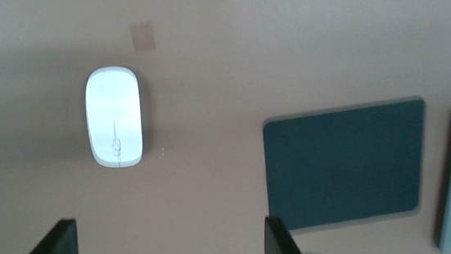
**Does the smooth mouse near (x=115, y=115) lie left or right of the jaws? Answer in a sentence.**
The smooth mouse near (x=115, y=115) is positioned to the gripper's left.

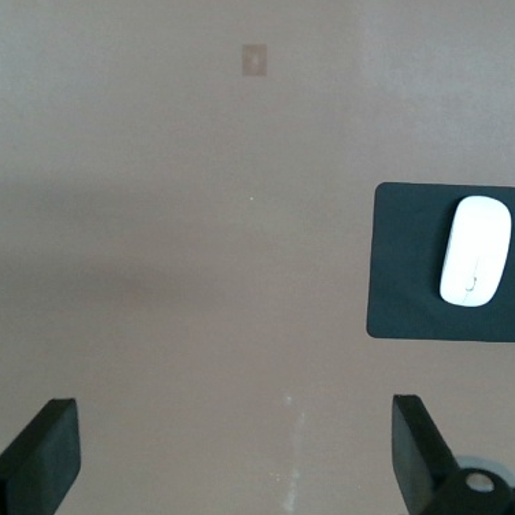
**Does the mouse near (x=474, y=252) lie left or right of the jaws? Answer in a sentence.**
The mouse near (x=474, y=252) is positioned to the gripper's right.

